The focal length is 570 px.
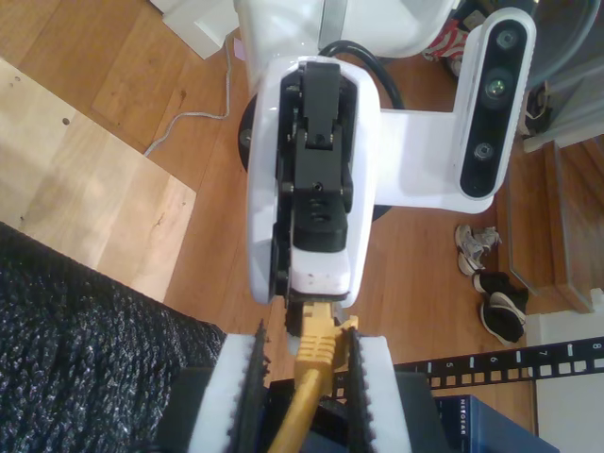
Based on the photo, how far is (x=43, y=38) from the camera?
149.9 cm

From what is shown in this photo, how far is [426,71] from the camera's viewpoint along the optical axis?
10.048 ft

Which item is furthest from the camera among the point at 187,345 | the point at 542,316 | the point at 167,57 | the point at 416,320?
the point at 542,316

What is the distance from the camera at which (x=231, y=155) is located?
74.68 inches

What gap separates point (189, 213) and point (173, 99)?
1156 mm

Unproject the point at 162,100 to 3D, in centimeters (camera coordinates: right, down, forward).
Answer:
(-44.3, -37.7, 175.2)

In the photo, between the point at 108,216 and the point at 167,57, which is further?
the point at 167,57

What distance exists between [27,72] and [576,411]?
266.9cm

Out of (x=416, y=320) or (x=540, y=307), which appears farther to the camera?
(x=540, y=307)

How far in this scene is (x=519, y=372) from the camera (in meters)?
0.51

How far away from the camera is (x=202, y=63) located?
1.92m

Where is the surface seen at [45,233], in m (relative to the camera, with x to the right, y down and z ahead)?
(-0.265, 0.009, 0.584)

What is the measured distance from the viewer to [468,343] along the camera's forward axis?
8.688ft

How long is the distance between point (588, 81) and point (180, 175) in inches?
101.54

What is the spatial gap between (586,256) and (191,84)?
216.9cm

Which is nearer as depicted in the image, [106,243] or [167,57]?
[106,243]

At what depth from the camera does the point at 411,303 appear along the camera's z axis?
2.37 metres

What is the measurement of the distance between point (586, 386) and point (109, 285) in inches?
109.28

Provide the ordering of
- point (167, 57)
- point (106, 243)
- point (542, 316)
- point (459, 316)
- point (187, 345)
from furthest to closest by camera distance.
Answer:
point (542, 316)
point (459, 316)
point (167, 57)
point (106, 243)
point (187, 345)

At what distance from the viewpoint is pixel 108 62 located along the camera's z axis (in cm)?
163.5

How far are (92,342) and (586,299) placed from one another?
9.012 feet

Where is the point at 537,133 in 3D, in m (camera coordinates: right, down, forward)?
(1.330, -0.531, 3.371)

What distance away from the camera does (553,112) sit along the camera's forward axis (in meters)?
3.35
